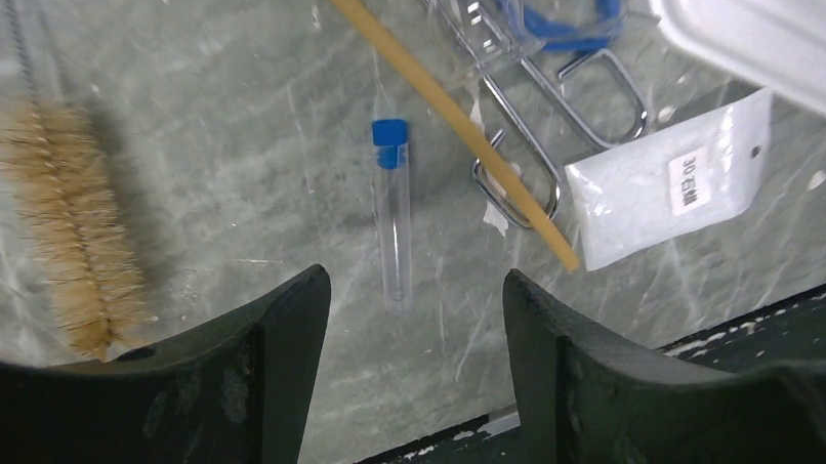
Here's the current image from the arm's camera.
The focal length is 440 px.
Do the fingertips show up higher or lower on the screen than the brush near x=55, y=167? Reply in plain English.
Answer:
The fingertips are lower in the photo.
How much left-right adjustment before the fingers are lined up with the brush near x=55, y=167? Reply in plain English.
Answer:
It comes to 11 centimeters left.
